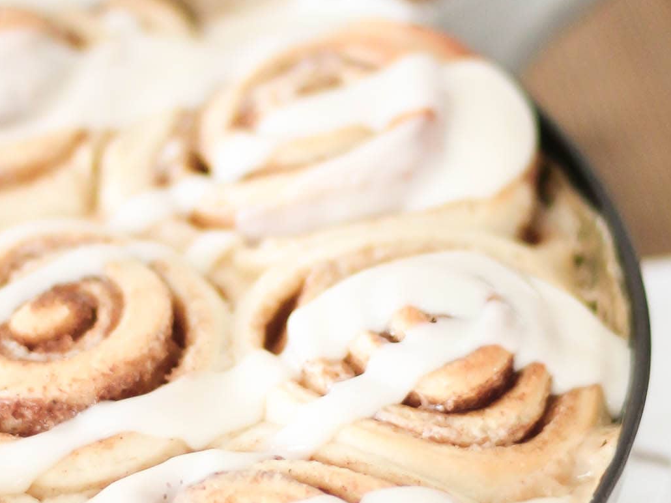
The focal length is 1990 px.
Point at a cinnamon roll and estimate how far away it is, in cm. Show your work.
Location: (332, 141)
Opposite edges: (105, 170), (531, 116)
Apparent size = √((531 − 105)² + (170 − 116)²) = 429 px
Real size ≈ 9.0 cm
Distance = focal length × real size ÷ apparent size = 1990 × 9.0 ÷ 429 = 41.7 cm
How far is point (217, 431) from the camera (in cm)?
37.4
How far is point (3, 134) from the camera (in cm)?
42.7
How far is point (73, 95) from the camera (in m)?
0.437
